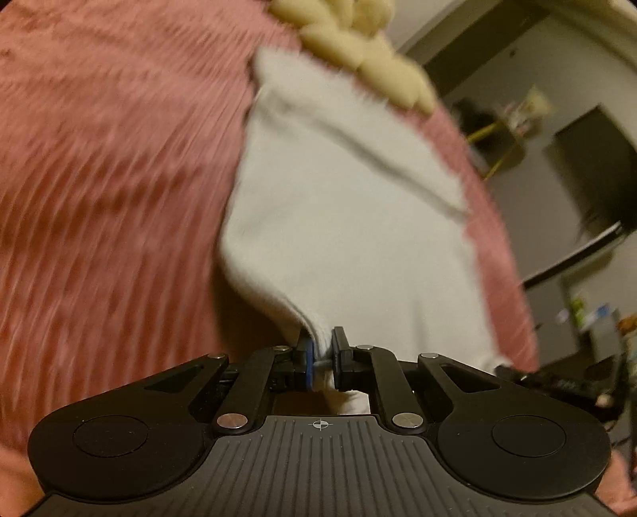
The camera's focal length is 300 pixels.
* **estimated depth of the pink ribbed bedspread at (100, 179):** 169 mm
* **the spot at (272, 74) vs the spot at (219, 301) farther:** the spot at (272, 74)
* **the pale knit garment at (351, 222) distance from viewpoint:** 297 mm
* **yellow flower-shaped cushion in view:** yes
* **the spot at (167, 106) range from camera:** 237 mm
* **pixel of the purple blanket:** not in frame
